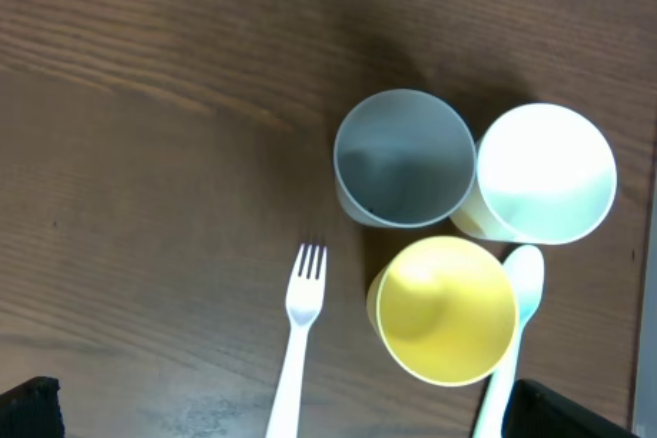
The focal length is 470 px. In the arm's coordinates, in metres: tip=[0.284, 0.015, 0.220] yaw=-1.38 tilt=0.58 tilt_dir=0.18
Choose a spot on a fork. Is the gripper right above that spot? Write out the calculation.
Fork: at (295, 359)
Going straight down, the gripper lands at: (273, 327)
Error right in the picture ≈ 0.015 m
Error up in the picture ≈ -0.021 m
Picture right, in the arm's axes = (cos(yaw), sin(yaw)) = (cos(-1.38), sin(-1.38)) = (0.190, -0.982)
Picture up, in the arm's axes = (-sin(yaw), cos(yaw)) = (0.982, 0.190)
Move = error right × picture right + error up × picture up = 0.015 × (0.190, -0.982) + (-0.021) × (0.982, 0.190) = (-0.018, -0.019) m
Goal = tip + move = (0.284, 0.015) + (-0.018, -0.019) = (0.266, -0.004) m
Length of the move = √((-0.018)² + (-0.019)²) = 0.026 m
Lined up (within 0.02 m)? 0.026 ≥ 0.02, so no
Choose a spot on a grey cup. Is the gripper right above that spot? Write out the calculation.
Grey cup: at (402, 159)
Going straight down, the gripper lands at: (273, 327)
Error right in the picture ≈ 0.088 m
Error up in the picture ≈ 0.116 m
Picture right, in the arm's axes = (cos(yaw), sin(yaw)) = (cos(-1.38), sin(-1.38)) = (0.190, -0.982)
Picture up, in the arm's axes = (-sin(yaw), cos(yaw)) = (0.982, 0.190)
Move = error right × picture right + error up × picture up = 0.088 × (0.190, -0.982) + 0.116 × (0.982, 0.190) = (0.131, -0.064) m
Goal = tip + move = (0.284, 0.015) + (0.131, -0.064) = (0.415, -0.049) m
Length of the move = √(0.131² + (-0.064)²) = 0.146 m
Lined up (within 0.02 m)? 0.146 ≥ 0.02, so no
